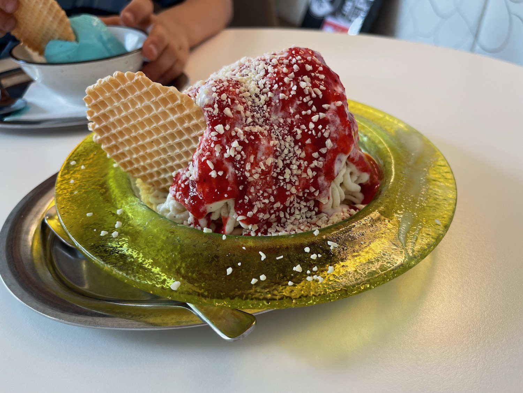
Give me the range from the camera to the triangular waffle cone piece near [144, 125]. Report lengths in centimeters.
41.3 centimeters
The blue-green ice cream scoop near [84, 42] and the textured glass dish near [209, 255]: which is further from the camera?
the blue-green ice cream scoop
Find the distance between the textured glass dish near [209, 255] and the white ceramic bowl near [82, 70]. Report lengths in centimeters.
29.1 centimeters
